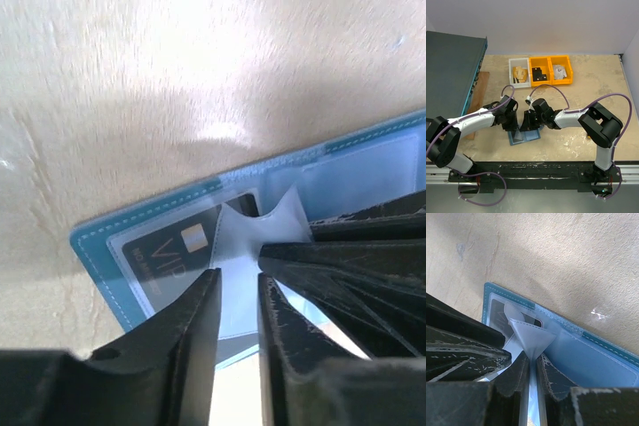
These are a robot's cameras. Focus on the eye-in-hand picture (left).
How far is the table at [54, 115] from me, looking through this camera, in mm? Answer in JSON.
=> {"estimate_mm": 123}
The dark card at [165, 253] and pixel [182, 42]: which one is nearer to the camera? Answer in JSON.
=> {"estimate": "pixel [182, 42]"}
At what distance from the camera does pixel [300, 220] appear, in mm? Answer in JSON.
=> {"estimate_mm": 149}
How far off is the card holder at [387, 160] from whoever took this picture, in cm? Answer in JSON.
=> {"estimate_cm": 14.7}
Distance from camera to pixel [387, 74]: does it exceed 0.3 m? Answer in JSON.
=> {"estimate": false}
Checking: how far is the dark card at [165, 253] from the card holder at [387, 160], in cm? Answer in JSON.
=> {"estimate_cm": 9.6}
